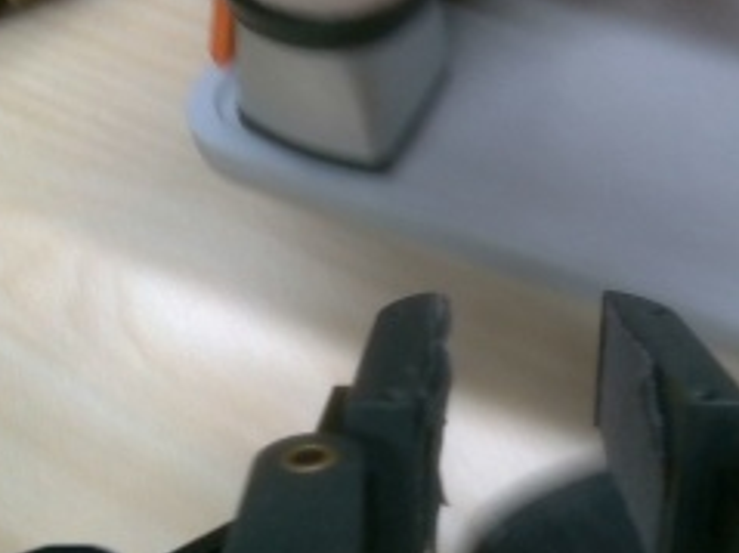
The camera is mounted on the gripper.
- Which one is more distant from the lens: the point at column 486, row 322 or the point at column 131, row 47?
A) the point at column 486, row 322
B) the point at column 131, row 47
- B
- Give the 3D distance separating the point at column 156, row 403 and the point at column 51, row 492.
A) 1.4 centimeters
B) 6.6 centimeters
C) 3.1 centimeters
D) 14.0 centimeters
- C
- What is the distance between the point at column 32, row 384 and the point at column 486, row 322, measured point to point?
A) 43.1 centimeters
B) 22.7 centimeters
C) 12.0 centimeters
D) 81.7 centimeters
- C
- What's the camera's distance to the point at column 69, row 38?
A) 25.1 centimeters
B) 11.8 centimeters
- A
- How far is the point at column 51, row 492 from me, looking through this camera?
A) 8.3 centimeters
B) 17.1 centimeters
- B
